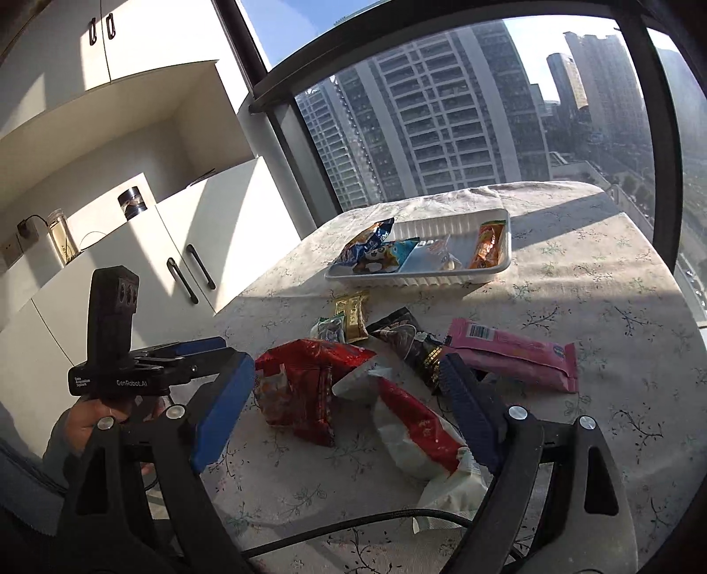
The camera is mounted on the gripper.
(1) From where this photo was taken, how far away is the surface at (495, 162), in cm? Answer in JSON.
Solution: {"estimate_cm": 60.7}
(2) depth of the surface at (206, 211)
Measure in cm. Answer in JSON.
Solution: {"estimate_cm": 63.5}
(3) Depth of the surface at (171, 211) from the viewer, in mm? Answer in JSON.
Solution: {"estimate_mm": 555}
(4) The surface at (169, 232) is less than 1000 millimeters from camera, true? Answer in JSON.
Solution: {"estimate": true}
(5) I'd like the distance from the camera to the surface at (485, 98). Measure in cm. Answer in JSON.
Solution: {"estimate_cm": 51.7}
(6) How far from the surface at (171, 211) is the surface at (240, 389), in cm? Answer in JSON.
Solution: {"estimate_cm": 64.0}
